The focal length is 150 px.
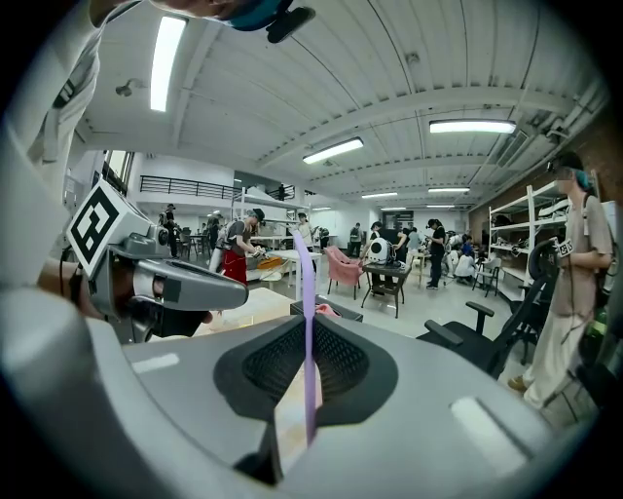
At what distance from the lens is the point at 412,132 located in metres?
1.888

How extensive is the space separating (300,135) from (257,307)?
2.873m

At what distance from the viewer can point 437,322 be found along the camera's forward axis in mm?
1502

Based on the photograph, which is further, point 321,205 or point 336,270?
point 321,205

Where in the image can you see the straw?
(307, 292)

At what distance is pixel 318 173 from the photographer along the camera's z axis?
4227mm

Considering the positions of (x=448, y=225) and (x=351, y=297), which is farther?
(x=448, y=225)

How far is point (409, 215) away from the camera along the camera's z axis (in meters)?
4.834

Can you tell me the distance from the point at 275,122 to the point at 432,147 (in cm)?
302.3

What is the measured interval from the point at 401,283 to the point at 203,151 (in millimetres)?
4422

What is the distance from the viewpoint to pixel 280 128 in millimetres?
2129

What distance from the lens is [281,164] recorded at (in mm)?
3600

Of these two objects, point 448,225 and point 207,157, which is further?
point 448,225

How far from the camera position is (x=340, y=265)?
2.517m

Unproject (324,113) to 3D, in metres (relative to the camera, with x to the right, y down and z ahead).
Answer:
(0.202, -1.977, 1.768)

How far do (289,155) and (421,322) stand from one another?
4.044 meters

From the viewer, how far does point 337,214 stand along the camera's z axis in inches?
208.29

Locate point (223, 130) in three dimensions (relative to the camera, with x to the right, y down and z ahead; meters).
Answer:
(-1.553, -2.053, 1.992)
